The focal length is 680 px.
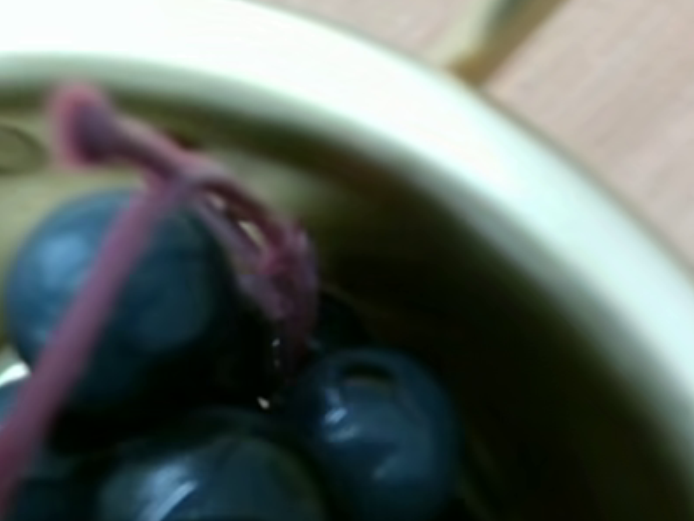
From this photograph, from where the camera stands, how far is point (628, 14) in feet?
0.395

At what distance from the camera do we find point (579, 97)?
0.118 metres

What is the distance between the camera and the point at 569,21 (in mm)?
121

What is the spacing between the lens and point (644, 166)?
0.115 m

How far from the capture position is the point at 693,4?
120 mm

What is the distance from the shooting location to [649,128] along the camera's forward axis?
116 millimetres

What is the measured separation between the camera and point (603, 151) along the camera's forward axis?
11.6 centimetres

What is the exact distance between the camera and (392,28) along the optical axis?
123 mm
